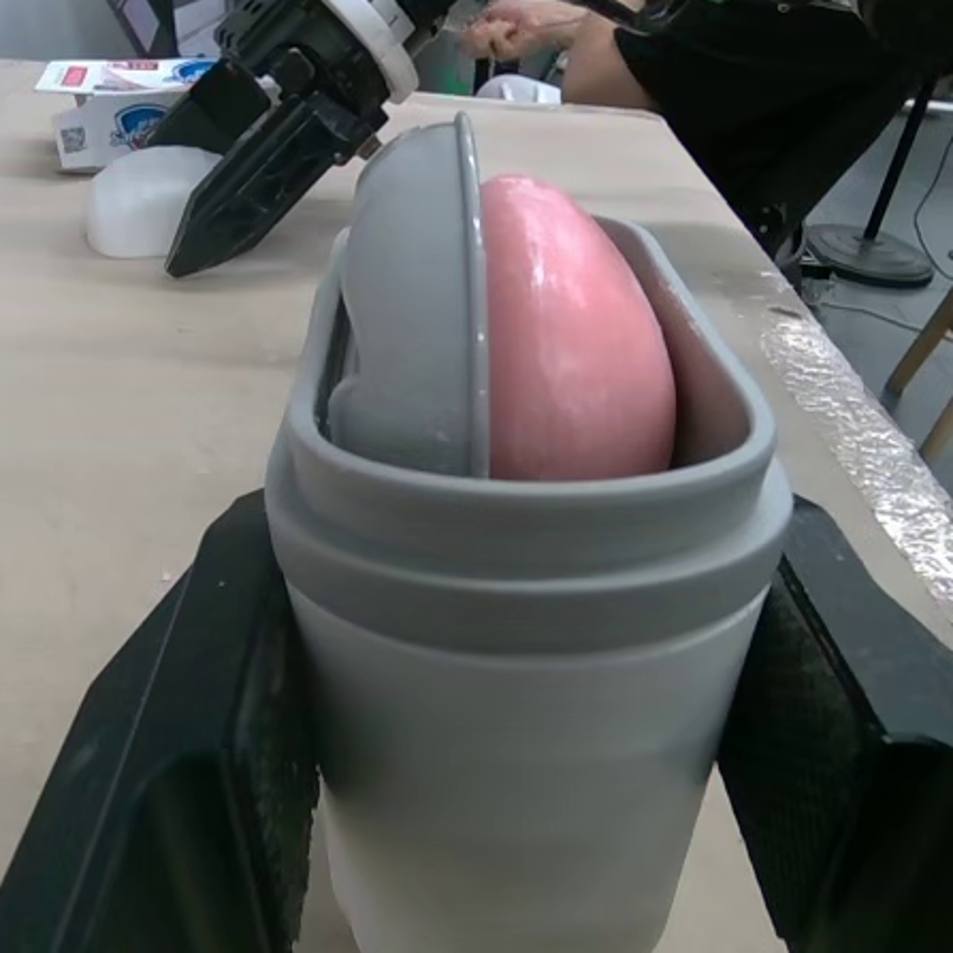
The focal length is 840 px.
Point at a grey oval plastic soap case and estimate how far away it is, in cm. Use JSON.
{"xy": [527, 649], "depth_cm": 5.9}
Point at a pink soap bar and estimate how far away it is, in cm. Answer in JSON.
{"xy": [585, 389], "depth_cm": 6.6}
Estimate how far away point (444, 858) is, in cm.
7.3
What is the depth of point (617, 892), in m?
0.077
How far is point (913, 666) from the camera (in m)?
0.062
